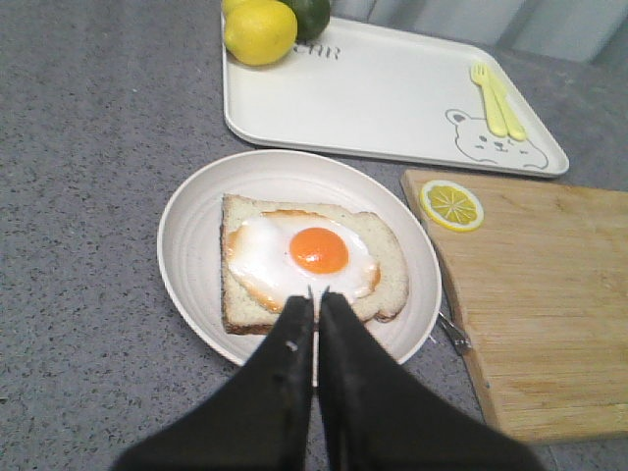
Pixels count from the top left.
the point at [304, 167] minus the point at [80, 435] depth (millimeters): 157
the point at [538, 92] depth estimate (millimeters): 668
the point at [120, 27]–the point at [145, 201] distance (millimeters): 246
